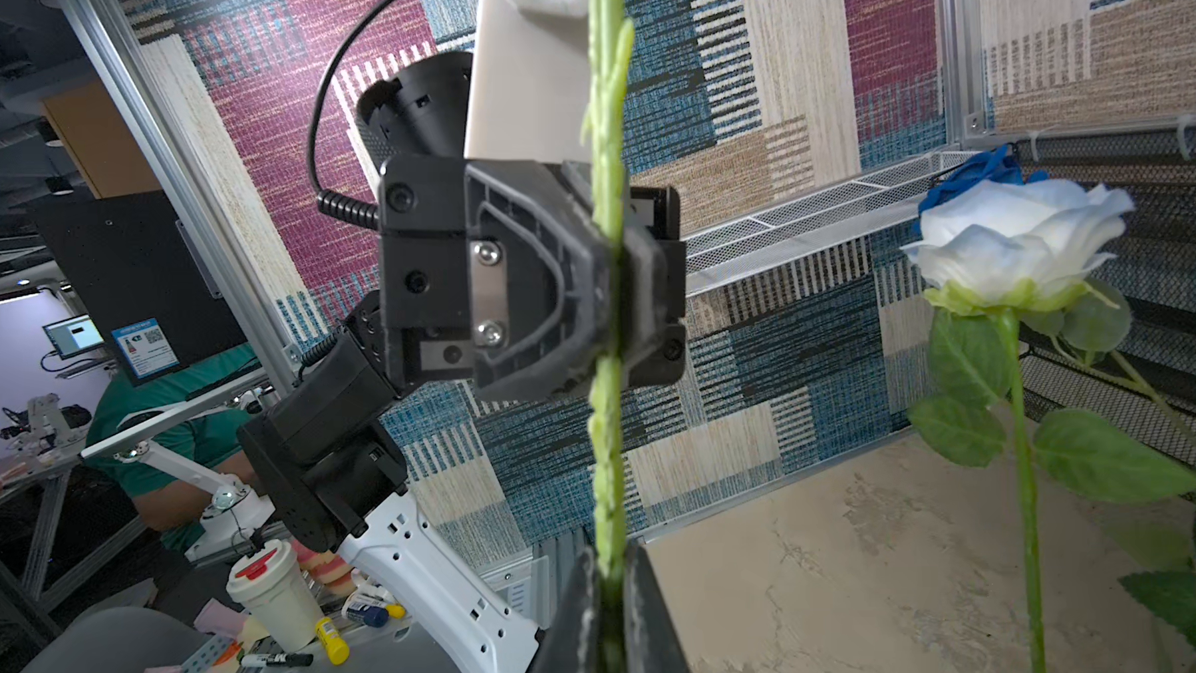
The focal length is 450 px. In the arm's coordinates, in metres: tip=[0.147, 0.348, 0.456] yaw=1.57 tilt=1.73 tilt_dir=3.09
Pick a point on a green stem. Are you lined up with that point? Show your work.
Green stem: pixel (1006, 321)
Spot straight below the gripper: below the picture
Offset right in the picture ≈ 0.186 m
Offset up in the picture ≈ 0.126 m
Picture right, in the arm's axes = (cos(yaw), sin(yaw)) = (cos(1.57), sin(1.57)) = (0.001, 1.000)
Picture up, in the arm's axes = (-sin(yaw), cos(yaw)) = (-1.000, 0.001)
Move = offset right × picture right + offset up × picture up = 0.186 × (0.001, 1.000) + 0.126 × (-1.000, 0.001) = (-0.126, 0.186) m
Goal = tip + move = (0.147, 0.348) + (-0.126, 0.186) = (0.021, 0.534) m
Distance to move = √((-0.126)² + 0.186²) = 0.225 m
Lined up (within 0.02 m)? 0.225 ≥ 0.02, so no
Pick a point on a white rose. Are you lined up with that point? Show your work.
White rose: pixel (1011, 241)
Spot straight below the gripper: below the picture
Offset right in the picture ≈ 0.179 m
Offset up in the picture ≈ 0.114 m
Picture right, in the arm's axes = (cos(yaw), sin(yaw)) = (cos(1.57), sin(1.57)) = (0.001, 1.000)
Picture up, in the arm's axes = (-sin(yaw), cos(yaw)) = (-1.000, 0.001)
Move = offset right × picture right + offset up × picture up = 0.179 × (0.001, 1.000) + 0.114 × (-1.000, 0.001) = (-0.114, 0.179) m
Goal = tip + move = (0.147, 0.348) + (-0.114, 0.179) = (0.033, 0.527) m
Distance to move = √((-0.114)² + 0.179²) = 0.212 m
Lined up (within 0.02 m)? 0.212 ≥ 0.02, so no
